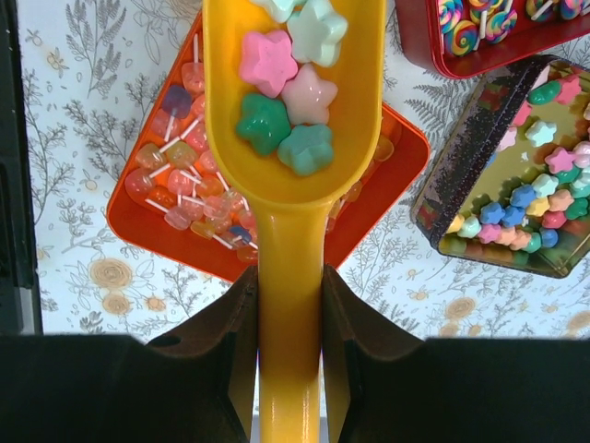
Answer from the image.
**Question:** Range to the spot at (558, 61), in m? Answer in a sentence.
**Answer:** The spot at (558, 61) lies at roughly 0.252 m from the camera.

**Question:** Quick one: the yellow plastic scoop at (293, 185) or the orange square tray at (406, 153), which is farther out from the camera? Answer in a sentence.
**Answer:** Between the orange square tray at (406, 153) and the yellow plastic scoop at (293, 185), the one lying at greater depth is the orange square tray.

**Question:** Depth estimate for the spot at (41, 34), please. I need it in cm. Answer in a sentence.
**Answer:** From where the picture was taken, the spot at (41, 34) is about 24.1 cm away.

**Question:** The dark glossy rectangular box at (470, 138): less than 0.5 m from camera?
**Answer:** yep

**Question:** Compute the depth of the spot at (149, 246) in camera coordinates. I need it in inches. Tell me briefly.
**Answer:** The spot at (149, 246) sits 10.9 in from the camera.

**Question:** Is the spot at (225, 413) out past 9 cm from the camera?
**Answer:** nope

